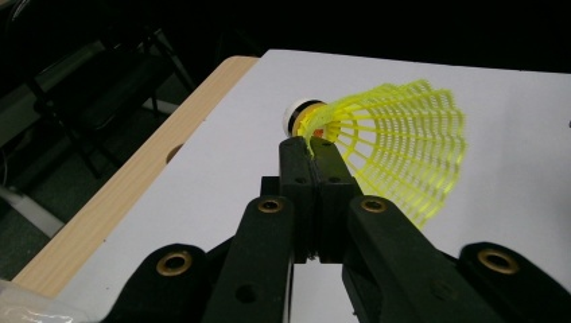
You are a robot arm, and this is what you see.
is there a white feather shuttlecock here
No
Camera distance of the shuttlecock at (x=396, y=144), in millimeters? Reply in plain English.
Seen from the camera, the shuttlecock at (x=396, y=144) lies at a depth of 137 mm.
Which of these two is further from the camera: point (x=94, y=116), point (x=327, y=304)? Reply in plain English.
Out of point (x=94, y=116) and point (x=327, y=304), the one further from the camera is point (x=94, y=116).
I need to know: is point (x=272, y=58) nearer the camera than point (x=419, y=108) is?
No
